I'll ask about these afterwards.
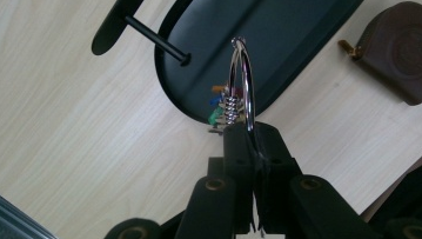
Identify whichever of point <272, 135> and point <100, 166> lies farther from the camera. Point <100, 166>
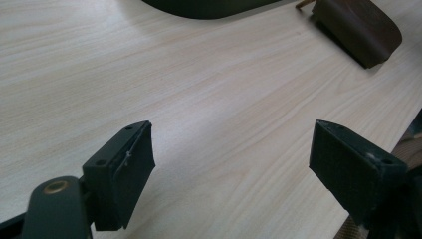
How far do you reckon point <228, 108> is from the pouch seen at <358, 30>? Roughly 18.2 cm
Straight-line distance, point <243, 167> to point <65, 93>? Roughly 12.9 cm
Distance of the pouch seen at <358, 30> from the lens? Roughly 23.2 cm
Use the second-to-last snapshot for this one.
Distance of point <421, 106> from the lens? Roughly 30.8 cm
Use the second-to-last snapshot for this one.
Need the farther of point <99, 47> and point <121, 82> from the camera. Point <121, 82>
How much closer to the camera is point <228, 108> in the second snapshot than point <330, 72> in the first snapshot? 13.8 cm
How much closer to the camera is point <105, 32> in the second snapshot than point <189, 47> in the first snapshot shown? 14.1 cm
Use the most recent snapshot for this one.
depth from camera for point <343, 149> Roughly 7.7 cm
